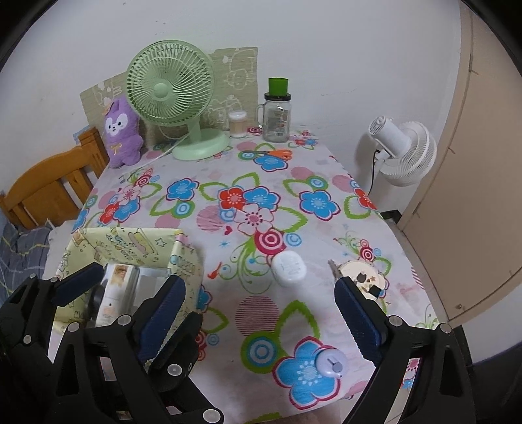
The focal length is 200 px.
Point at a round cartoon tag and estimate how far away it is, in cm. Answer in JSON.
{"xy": [362, 277], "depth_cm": 26.3}
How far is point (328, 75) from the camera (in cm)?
51.8
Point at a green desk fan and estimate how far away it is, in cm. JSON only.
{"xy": [173, 95], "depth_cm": 32.1}
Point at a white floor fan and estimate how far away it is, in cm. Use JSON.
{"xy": [405, 150], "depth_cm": 55.6}
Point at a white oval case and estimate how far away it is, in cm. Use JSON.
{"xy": [289, 269], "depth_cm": 26.5}
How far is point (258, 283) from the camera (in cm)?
27.4
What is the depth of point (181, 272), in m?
0.200
